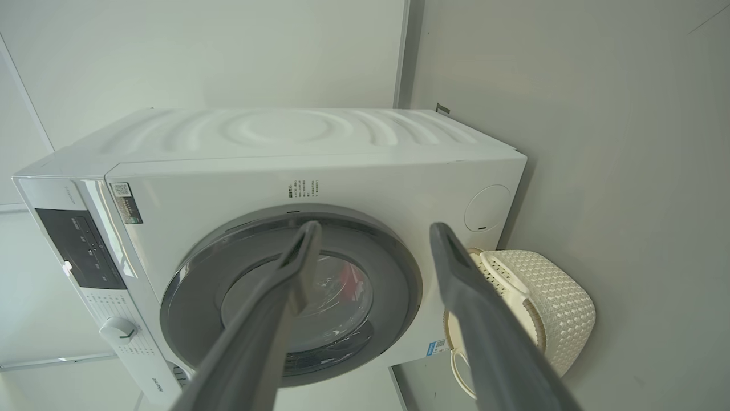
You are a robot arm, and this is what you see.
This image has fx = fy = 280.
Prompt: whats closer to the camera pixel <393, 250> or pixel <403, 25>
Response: Pixel <393, 250>.

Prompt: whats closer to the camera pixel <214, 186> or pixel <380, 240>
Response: Pixel <214, 186>.

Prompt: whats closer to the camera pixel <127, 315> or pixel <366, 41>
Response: Pixel <127, 315>.

